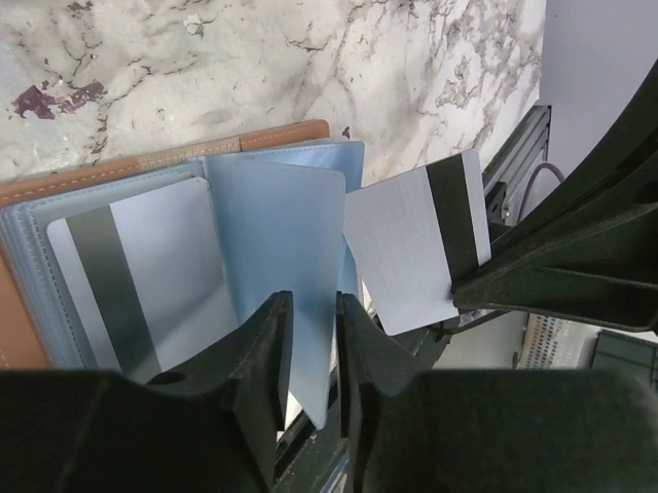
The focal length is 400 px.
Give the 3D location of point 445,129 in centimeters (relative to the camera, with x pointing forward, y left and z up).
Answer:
(34.2, -9.6, 10.4)

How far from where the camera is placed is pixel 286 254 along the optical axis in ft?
0.47

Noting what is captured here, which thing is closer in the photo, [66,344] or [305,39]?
[66,344]

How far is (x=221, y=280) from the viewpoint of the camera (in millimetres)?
169

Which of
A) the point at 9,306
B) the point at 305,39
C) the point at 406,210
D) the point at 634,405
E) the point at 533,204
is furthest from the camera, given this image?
the point at 533,204

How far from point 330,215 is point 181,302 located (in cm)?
7.2

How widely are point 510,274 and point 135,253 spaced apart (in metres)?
0.15

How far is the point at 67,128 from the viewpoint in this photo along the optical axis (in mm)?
121

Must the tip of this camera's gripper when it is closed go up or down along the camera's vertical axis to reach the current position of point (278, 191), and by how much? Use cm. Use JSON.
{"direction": "up", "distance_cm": 3.9}

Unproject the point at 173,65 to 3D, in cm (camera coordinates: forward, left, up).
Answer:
(14.3, 5.7, 6.7)

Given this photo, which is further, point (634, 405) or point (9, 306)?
point (9, 306)

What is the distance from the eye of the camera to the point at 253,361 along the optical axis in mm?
86

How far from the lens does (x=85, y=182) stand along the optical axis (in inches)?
5.03

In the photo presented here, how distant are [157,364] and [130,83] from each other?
0.10m

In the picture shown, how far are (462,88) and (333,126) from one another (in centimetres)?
18.8

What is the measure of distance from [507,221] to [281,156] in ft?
1.56

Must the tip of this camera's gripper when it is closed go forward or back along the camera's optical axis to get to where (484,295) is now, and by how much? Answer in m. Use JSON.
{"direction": "forward", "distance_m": 0.027}

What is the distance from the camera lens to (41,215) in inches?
4.49

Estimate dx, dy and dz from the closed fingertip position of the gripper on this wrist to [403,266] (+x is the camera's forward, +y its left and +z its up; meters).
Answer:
(0.020, -0.037, 0.013)

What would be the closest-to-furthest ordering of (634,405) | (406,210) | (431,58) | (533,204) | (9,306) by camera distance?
(634,405), (9,306), (406,210), (431,58), (533,204)

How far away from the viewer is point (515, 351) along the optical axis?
86.0 cm

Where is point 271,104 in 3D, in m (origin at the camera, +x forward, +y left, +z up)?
(0.183, 0.028, 0.067)

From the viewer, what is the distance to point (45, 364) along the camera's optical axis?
0.13m

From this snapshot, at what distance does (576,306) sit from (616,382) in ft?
0.54

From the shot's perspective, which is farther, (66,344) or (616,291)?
(616,291)

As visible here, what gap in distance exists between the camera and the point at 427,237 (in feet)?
0.53

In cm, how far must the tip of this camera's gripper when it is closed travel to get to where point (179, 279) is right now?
5.2
